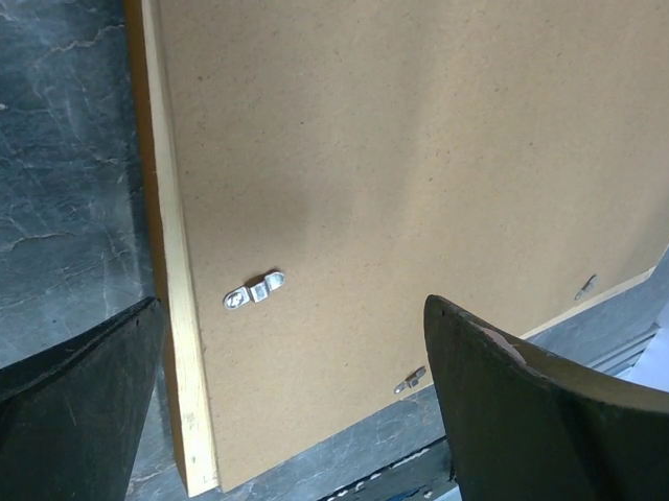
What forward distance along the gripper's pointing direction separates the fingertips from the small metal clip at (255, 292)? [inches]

0.4

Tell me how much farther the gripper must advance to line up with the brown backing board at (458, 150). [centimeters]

6.3

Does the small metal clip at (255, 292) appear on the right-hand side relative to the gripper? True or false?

false

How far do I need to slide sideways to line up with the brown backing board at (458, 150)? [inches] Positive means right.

2.6

